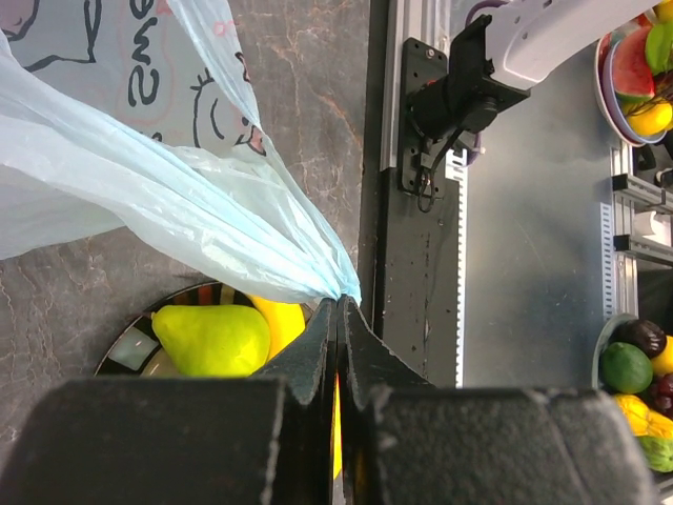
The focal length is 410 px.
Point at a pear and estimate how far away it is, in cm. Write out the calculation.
Position in the image: (211, 341)
Endpoints: (160, 340), (269, 340)
Apparent size = 269 − 160 = 109 px
True size ≈ 8.0 cm
Distance from the camera = focal length × true size / apparent size = 410 × 8.0 / 109 = 30.1 cm
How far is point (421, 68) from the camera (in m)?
0.52
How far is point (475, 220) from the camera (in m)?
0.55
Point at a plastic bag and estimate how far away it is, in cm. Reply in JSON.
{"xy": [229, 215], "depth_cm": 15.4}
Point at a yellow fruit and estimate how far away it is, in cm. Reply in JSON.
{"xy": [648, 121], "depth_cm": 70.0}
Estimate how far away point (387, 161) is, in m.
0.49
